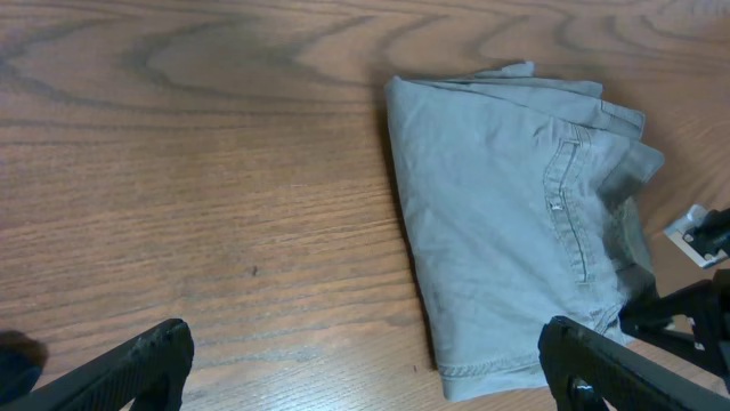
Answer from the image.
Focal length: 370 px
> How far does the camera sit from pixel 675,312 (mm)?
306 millimetres.
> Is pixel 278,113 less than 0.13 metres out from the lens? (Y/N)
N.
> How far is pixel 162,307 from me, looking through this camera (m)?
0.26 metres.
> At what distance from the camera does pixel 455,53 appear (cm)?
38 centimetres.
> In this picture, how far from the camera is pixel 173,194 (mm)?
274 millimetres.
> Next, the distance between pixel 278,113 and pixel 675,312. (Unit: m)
0.37 metres.
